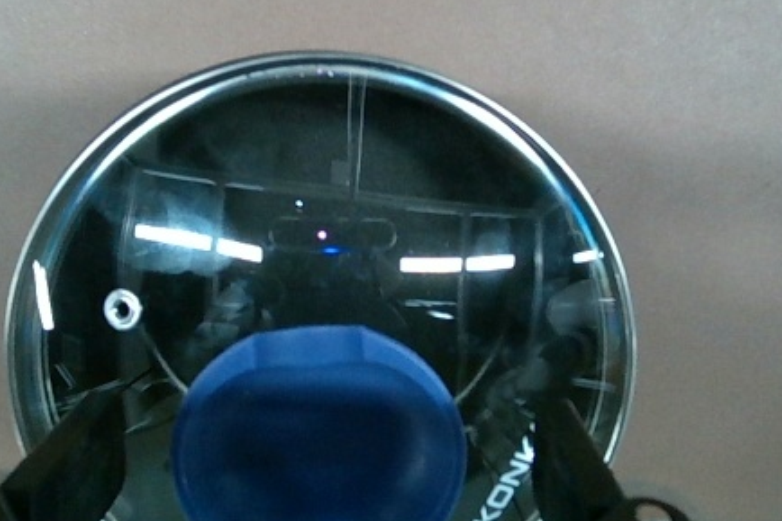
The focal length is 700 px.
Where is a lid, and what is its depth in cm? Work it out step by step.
Location: (341, 219)
Opposite edges: (8, 325), (629, 325)
Size in the image = 629 - 8 = 621 px
Actual size ≈ 17.0 cm
Depth = focal length · actual size / size in the image = 700 · 17.0 / 621 = 19.2 cm
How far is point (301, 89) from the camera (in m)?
0.193
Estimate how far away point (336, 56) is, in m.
0.192
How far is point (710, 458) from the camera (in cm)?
28.9
